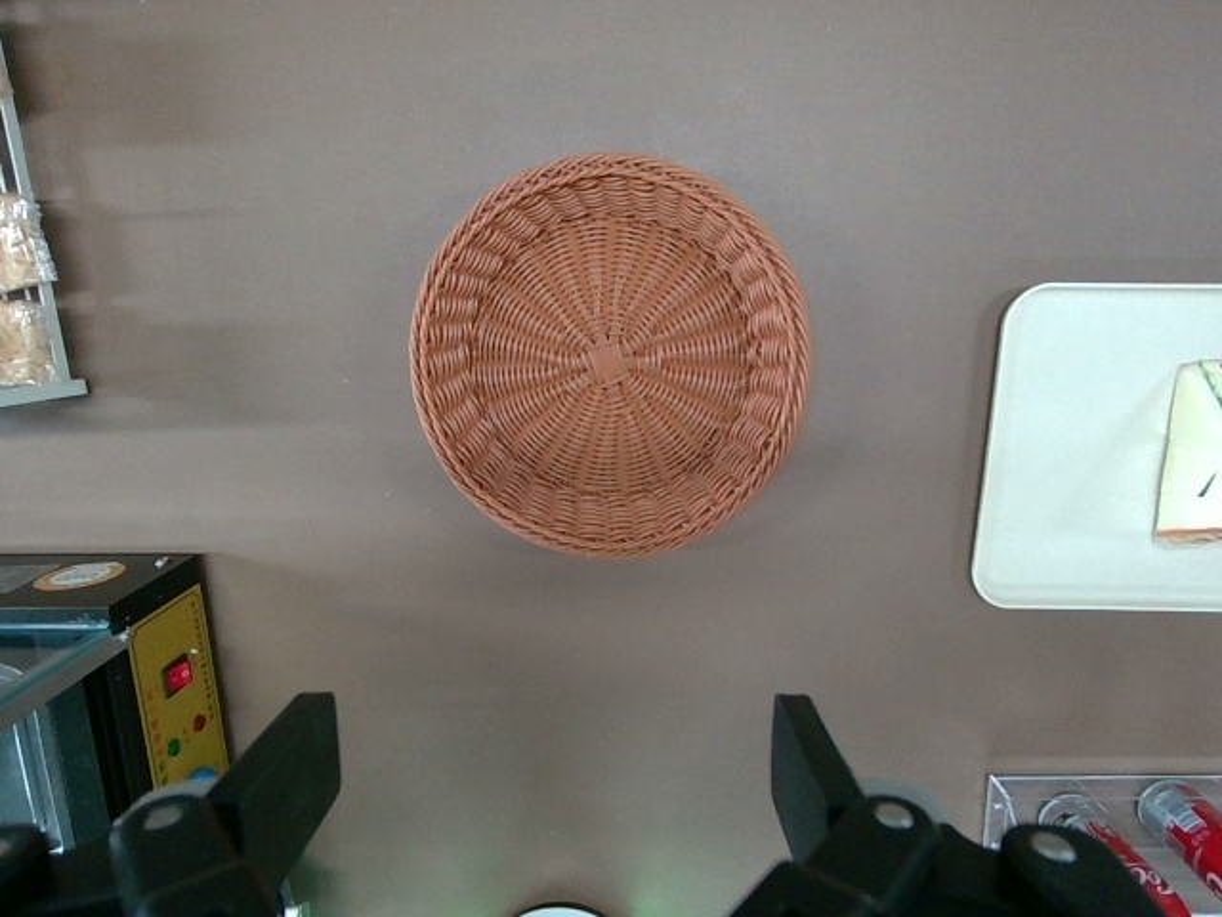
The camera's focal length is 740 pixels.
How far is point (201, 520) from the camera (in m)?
0.64
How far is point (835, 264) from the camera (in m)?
0.57
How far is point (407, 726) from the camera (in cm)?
67.5
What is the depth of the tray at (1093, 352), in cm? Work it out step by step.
True size ≈ 26.6 cm
Edges: (1096, 608), (1100, 285)
Size in pixels = sqrt((1100 - 1096)^2 + (608 - 285)^2) = 323 px
Depth = focal length * true size / size in pixels = 740 * 26.6 / 323 = 60.9 cm
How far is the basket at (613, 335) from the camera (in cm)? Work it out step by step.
True size ≈ 28.8 cm
Edges: (611, 155), (611, 554)
Size in pixels = 554 - 155 = 399 px
Depth = focal length * true size / size in pixels = 740 * 28.8 / 399 = 53.4 cm
